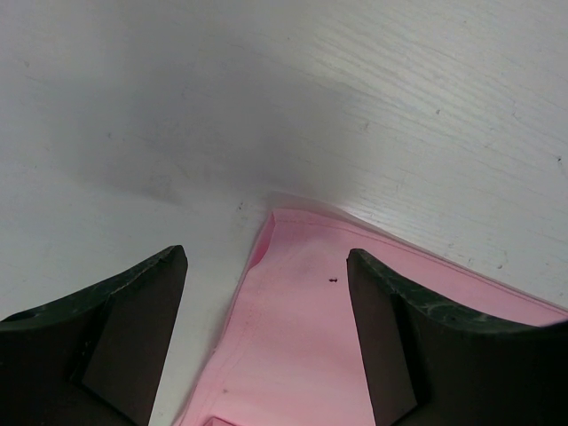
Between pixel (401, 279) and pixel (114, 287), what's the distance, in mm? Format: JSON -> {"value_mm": 84}
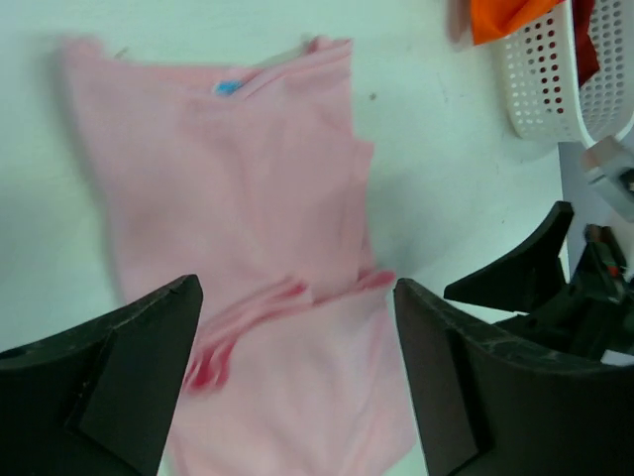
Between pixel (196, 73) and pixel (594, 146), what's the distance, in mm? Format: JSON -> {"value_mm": 244}
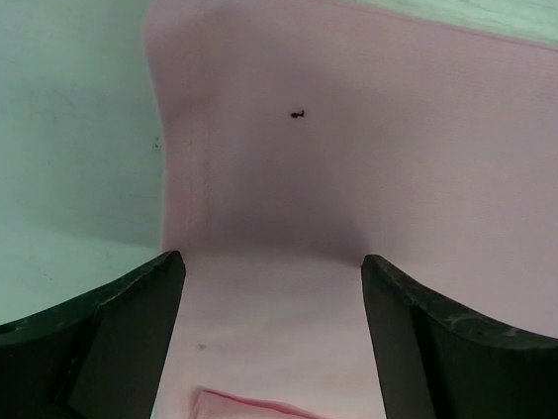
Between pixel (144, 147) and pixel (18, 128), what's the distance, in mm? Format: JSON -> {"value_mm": 45}
